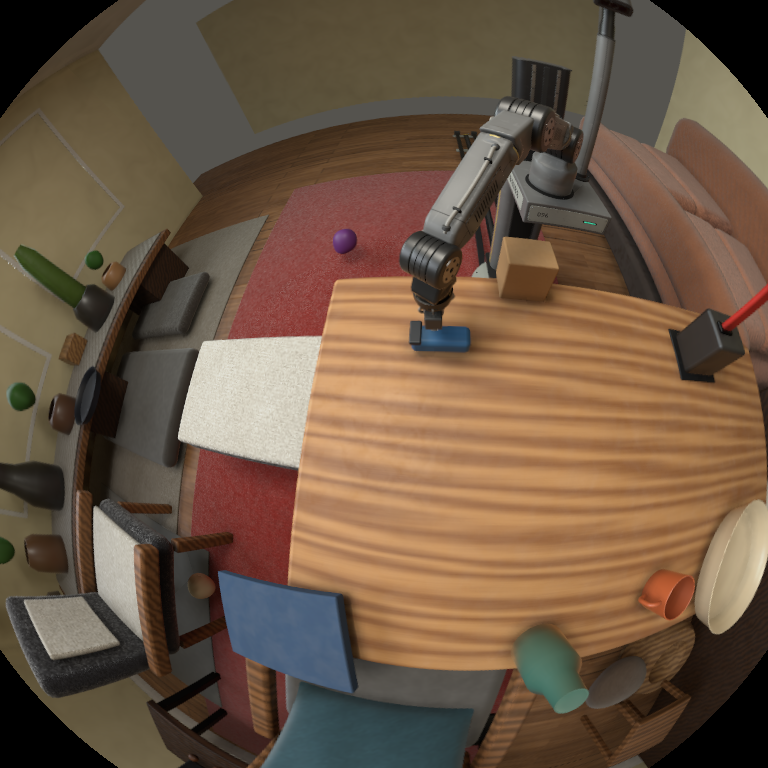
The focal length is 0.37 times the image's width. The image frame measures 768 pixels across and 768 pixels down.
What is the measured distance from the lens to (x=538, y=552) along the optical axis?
1.425ft

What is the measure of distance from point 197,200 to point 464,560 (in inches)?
192.09

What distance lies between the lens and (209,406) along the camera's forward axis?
0.995 meters

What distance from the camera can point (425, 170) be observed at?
2070 mm

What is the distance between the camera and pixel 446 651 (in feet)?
1.280

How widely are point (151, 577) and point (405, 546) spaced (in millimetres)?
1047

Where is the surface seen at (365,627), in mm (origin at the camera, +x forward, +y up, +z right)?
(439, -516, -39)

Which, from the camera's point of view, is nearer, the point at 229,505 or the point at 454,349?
the point at 454,349

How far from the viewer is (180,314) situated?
70.59 inches

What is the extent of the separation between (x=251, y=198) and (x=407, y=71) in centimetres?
371.9

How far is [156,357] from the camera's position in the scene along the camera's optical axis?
1.675m

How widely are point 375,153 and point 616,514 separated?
11.312 ft

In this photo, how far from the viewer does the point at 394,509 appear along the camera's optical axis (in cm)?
52.0

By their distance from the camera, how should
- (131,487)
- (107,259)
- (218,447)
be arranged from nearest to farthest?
(218,447)
(131,487)
(107,259)

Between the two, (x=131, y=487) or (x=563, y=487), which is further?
(x=131, y=487)

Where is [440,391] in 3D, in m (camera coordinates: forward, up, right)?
(0.583, -0.016, 0.119)

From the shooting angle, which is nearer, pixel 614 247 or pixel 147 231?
pixel 614 247

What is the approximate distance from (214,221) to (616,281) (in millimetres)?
3951

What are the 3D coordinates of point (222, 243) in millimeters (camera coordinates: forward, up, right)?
(2221, 1387, -1595)

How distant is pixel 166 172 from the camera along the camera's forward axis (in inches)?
85.62

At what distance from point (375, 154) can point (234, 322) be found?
2329 millimetres

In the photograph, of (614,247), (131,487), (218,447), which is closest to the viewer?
(218,447)

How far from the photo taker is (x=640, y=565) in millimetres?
353
